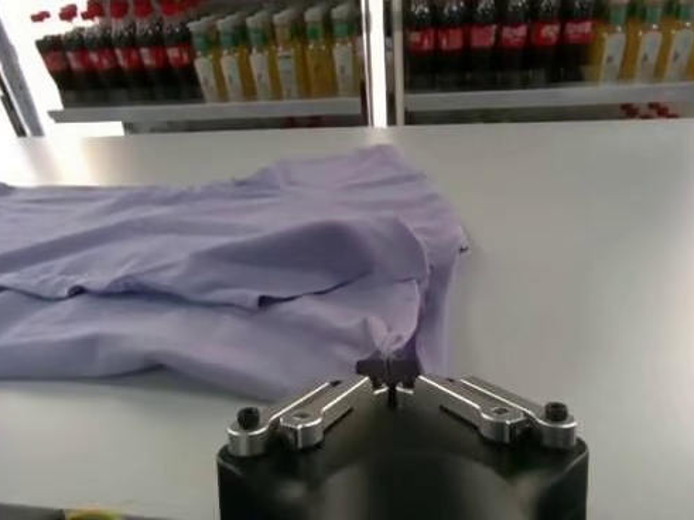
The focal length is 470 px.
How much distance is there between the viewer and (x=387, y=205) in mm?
455

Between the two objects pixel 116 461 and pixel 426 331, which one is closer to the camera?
pixel 116 461

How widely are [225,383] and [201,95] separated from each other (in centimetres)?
118.3

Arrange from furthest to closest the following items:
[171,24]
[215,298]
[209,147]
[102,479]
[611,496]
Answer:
[171,24] → [209,147] → [215,298] → [102,479] → [611,496]

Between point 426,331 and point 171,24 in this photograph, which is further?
point 171,24

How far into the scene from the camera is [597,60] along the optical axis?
1052 mm

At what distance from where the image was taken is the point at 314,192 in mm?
498

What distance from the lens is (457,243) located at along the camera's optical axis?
0.374m

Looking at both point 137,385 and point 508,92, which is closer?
point 137,385

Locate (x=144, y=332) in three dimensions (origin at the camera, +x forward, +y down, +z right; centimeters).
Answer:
(30.5, 4.6, -12.8)

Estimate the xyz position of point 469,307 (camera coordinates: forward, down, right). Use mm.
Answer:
(319, 33, 85)

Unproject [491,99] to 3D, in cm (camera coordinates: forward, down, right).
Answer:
(111.4, -38.7, 34.9)

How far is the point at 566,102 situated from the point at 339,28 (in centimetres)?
57.0

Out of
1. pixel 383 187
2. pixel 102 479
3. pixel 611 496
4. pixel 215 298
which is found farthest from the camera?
pixel 383 187

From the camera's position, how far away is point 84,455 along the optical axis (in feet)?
0.814

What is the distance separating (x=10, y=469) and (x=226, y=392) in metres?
0.109

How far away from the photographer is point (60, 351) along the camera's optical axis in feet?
0.989

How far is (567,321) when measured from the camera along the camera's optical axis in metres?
0.297

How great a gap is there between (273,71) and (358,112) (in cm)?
24.1

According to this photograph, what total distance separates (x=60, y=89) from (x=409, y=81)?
0.971 meters

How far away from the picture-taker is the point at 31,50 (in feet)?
6.476

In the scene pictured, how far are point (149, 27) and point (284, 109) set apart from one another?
397 millimetres

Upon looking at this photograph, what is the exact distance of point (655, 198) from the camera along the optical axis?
1.403 feet
